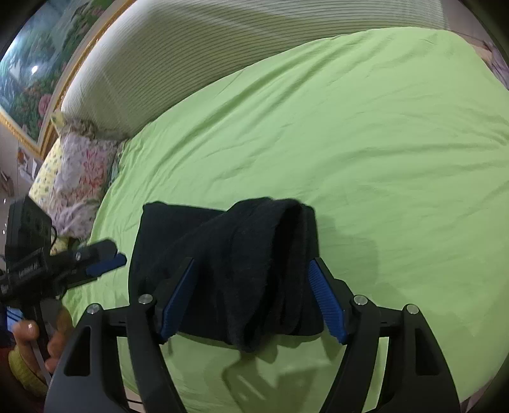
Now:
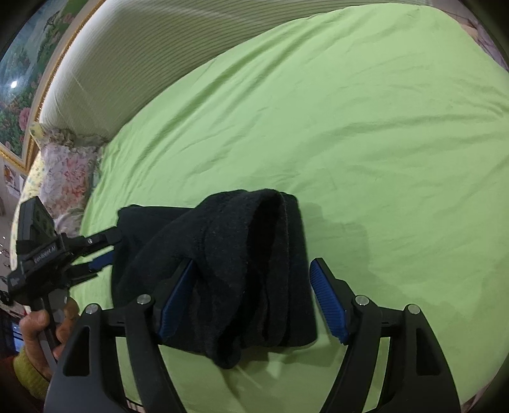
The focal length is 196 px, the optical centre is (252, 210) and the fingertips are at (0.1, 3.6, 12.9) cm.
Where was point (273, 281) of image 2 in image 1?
[291, 278]
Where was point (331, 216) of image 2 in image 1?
[342, 227]
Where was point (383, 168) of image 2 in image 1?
[390, 189]
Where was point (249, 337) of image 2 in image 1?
[267, 325]
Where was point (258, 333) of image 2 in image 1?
[276, 321]
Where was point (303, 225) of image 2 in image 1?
[318, 233]
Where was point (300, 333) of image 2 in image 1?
[309, 325]
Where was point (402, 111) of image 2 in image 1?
[411, 139]
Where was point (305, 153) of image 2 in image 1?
[323, 170]
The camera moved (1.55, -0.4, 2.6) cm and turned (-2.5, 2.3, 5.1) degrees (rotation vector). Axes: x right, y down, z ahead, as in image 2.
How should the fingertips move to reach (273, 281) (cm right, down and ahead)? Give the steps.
Match in image 1: (291, 278)
Lens distortion: small
With the camera's turn undone = (291, 278) rotated by (2.5, -2.3, -5.1) degrees = (288, 265)
Shift in y = 265 - 281 = -16 px
Pixels from centre = 265 - 210 = 55 px
Depth = (focal length * move down - pixels from centre * move ahead) / shift = (196 * (-0.4) - 55 * 2.6) / (-16) = (-78.4 - 143) / (-16) = -221.4 / (-16) = 13.8 cm
Right of the camera ~ 1.5 cm
Down from the camera ~ 5.3 cm
Offset = (right, down, depth) - fingertips = (1.5, 5.3, 13.8) - (0.1, 3.6, 12.9) = (1.4, 1.7, 0.9) cm
Is that point where the fingertips would close? no
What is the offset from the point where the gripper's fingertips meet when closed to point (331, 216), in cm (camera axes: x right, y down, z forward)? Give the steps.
Match in image 1: (342, 227)
Lens distortion: small
With the camera's turn undone = (342, 227) rotated by (2.5, -2.3, -5.1) degrees = (333, 211)
Shift in y = 211 - 216 = -5 px, too small to triangulate
Depth ~ 16.2 cm
Right of the camera ~ 6.9 cm
Down from the camera ~ 0.5 cm
Offset = (right, down, depth) - fingertips = (6.9, 0.5, 16.2) - (0.1, 3.6, 12.9) = (6.8, -3.1, 3.3) cm
Is that point where the fingertips would close? no
